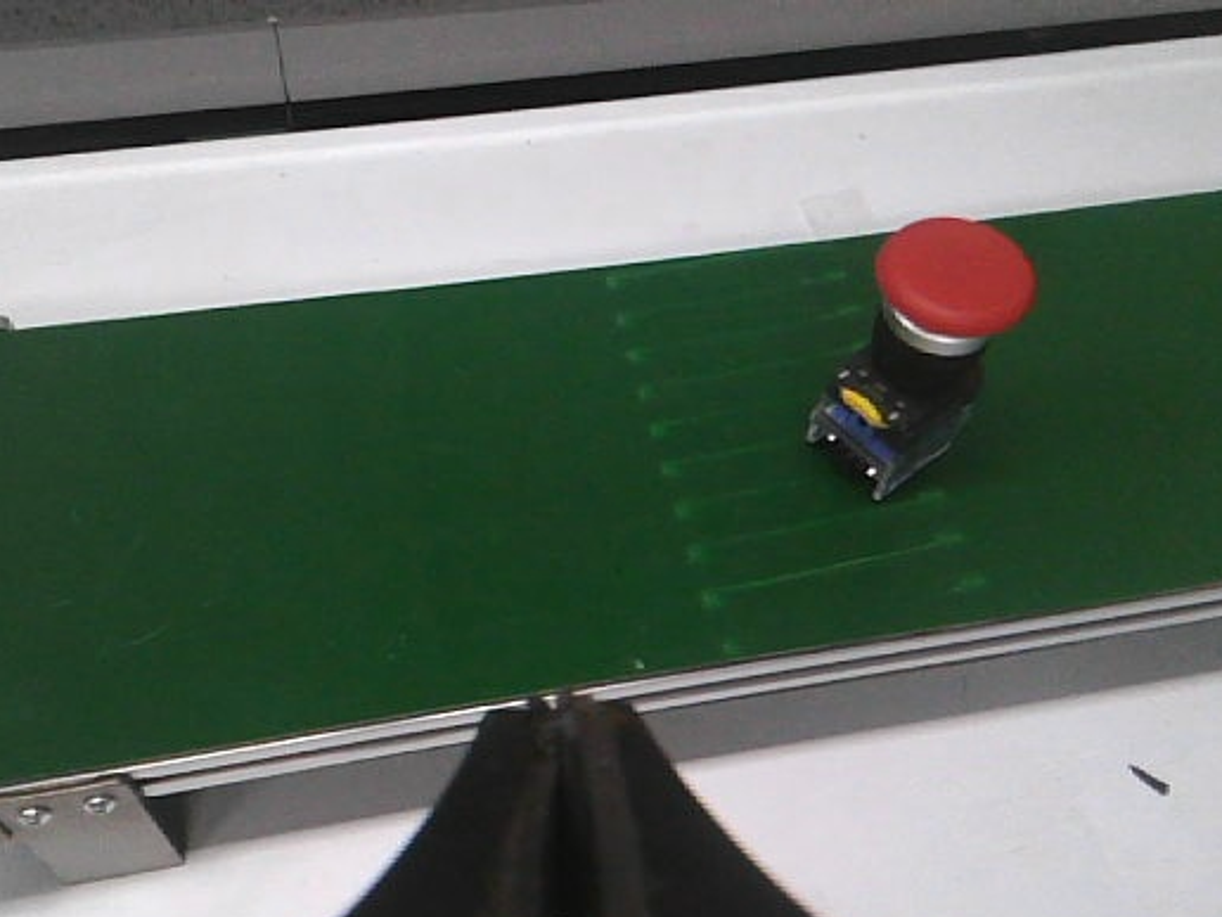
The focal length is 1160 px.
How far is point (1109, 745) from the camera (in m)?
0.38
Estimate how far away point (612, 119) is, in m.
0.53
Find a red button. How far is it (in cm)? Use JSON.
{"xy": [953, 273], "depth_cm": 28.7}
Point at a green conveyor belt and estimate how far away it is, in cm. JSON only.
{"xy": [93, 546], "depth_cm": 32.1}
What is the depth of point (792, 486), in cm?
34.1
